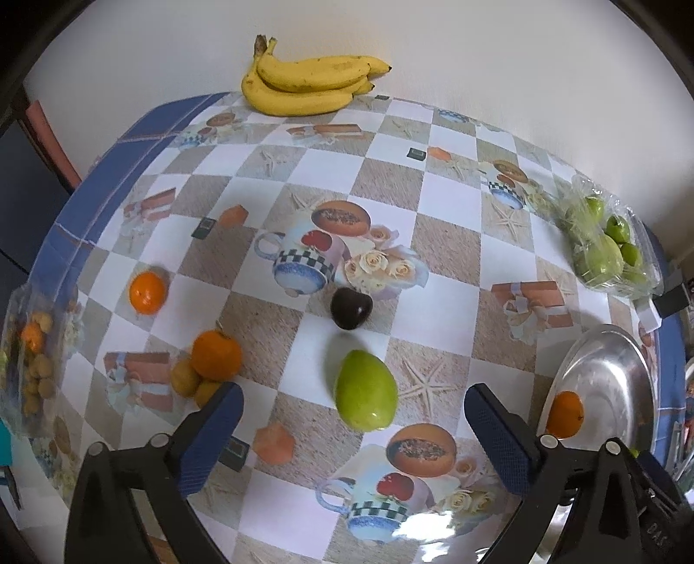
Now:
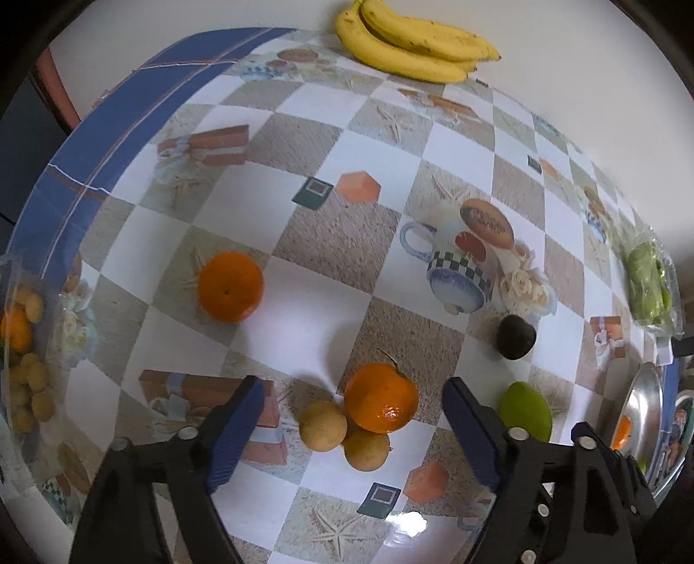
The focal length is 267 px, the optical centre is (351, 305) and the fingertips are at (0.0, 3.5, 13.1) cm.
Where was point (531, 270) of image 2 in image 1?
[391, 248]
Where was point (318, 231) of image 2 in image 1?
[203, 253]
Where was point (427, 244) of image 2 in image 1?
[274, 247]
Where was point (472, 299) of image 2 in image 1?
[313, 282]
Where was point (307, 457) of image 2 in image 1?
[184, 406]
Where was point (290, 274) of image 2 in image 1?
[184, 283]
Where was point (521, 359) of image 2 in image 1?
[362, 328]
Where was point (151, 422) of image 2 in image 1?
[107, 386]
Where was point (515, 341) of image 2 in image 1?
[341, 310]
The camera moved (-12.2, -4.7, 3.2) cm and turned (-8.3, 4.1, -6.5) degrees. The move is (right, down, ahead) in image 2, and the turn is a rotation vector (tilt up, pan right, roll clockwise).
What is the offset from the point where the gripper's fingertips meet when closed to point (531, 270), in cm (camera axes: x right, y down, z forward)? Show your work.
Same point in image 1: (391, 248)
Lens distortion: too large to triangulate
Depth by eye ≈ 18.0 cm
Right of the camera ≈ 14.7 cm
Down from the camera ≈ -2.9 cm
From the fingertips = (right, down, depth) - fingertips = (14.7, -2.9, 18.0) - (0.0, 3.5, 13.1) = (14.7, -6.4, 4.9) cm
Would the fingertips close on that exact spot? no
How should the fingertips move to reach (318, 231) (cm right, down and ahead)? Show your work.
Same point in image 1: (203, 253)
Lens distortion: too large to triangulate
Depth by eye ≈ 16.2 cm
Right of the camera = (x - centre x) × depth / focal length = (318 - 351) × 16.2 / 267 = -2.0 cm
Down from the camera = (y - centre y) × depth / focal length = (231 - 305) × 16.2 / 267 = -4.5 cm
From the fingertips = (right, down, depth) - fingertips = (-2.0, -4.5, 16.2) - (0.0, 3.5, 13.1) = (-2.0, -8.0, 3.1) cm
Would the fingertips close on that exact spot? no
